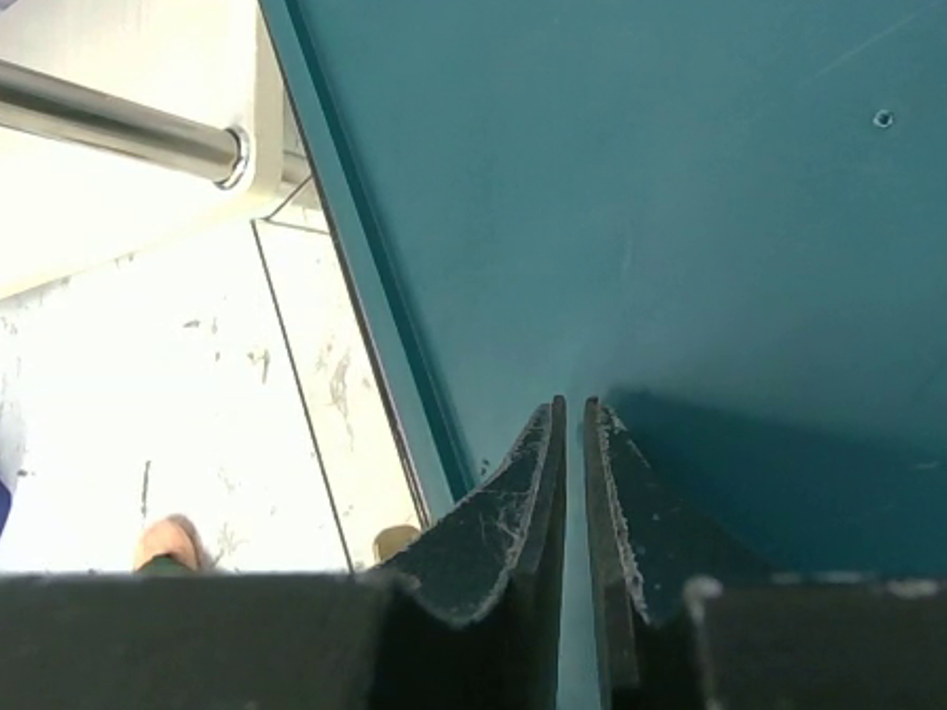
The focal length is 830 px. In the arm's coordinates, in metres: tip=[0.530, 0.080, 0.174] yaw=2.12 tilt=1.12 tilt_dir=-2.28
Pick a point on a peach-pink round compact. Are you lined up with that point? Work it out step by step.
Peach-pink round compact: at (172, 537)
Going straight down, the gripper lands at: (580, 425)
Offset right in the picture ≈ -0.388 m
Offset up in the picture ≈ -0.055 m
Picture right, in the arm's axes = (cos(yaw), sin(yaw)) = (cos(2.12), sin(2.12)) = (-0.522, 0.853)
Picture up, in the arm's axes = (-sin(yaw), cos(yaw)) = (-0.853, -0.522)
Move = offset right × picture right + offset up × picture up = -0.388 × (-0.522, 0.853) + (-0.055) × (-0.853, -0.522) = (0.249, -0.302) m
New position = tip + move = (0.530, 0.080) + (0.249, -0.302) = (0.779, -0.222) m
Length of the move = √(0.249² + (-0.302)²) = 0.391 m
Lined up (within 0.02 m)? 0.391 ≥ 0.02, so no
